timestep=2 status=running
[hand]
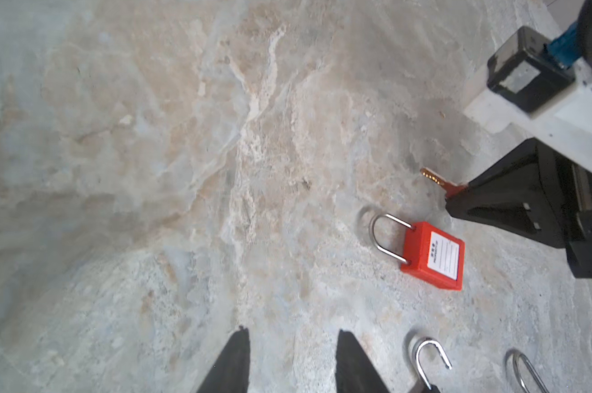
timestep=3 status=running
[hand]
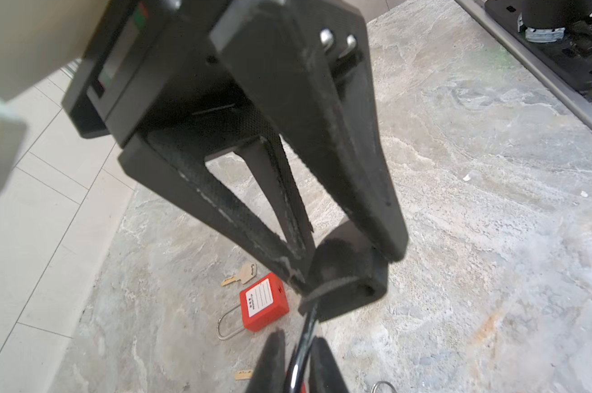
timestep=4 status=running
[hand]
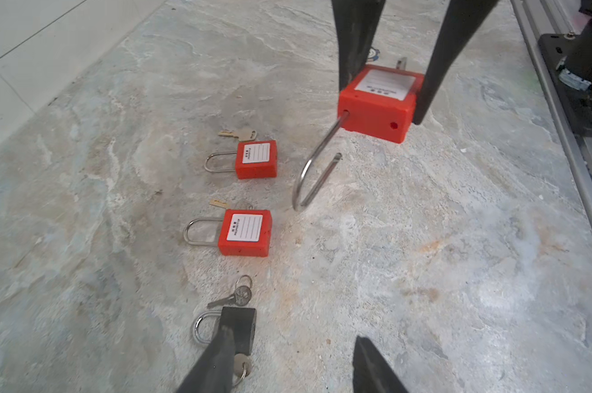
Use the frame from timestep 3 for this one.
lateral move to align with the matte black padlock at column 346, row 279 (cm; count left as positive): -1.6
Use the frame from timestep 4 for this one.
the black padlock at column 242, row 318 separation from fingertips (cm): 16.8
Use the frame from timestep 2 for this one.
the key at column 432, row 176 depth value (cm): 28.4
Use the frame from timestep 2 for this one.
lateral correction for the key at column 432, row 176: right
